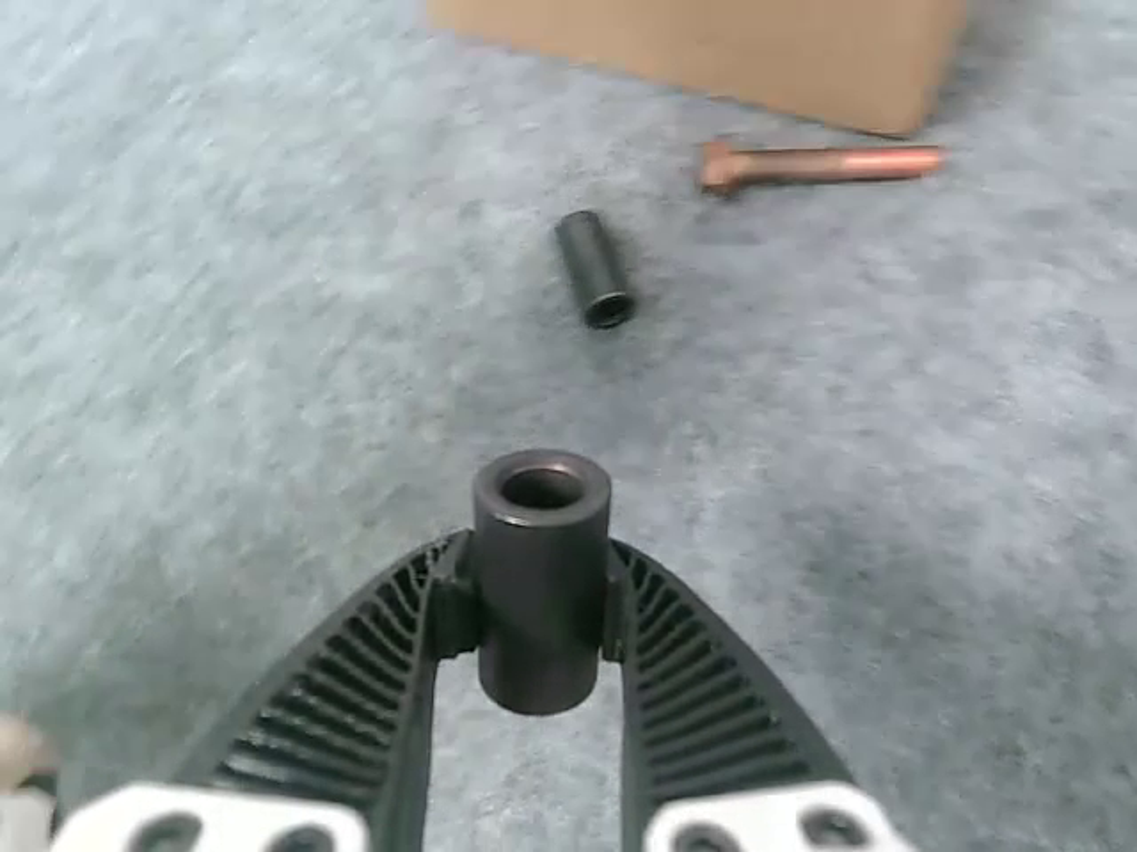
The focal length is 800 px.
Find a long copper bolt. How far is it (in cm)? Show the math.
Location: (732, 169)
Edge pixels: (702, 167), (938, 167)
Apparent span = 938 - 702 = 236 px
Real span ≈ 7.2 cm
Distance = focal length * real span / apparent span = 800 * 7.2 / 236 = 24.4 cm
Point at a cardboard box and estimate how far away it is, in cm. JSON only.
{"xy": [850, 63], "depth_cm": 23.9}
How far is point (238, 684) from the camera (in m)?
0.228
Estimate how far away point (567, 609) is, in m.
0.115
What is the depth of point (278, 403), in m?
0.260
